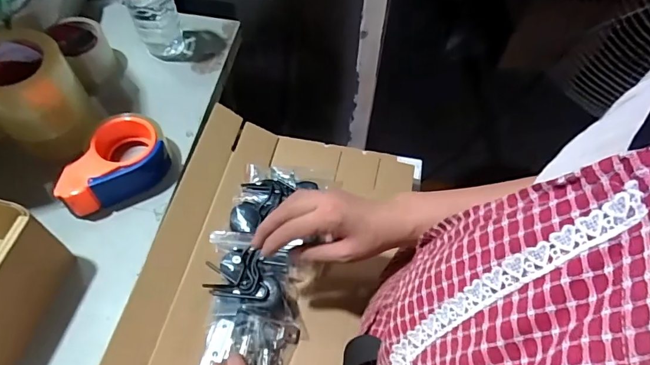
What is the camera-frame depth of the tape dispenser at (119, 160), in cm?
57.9
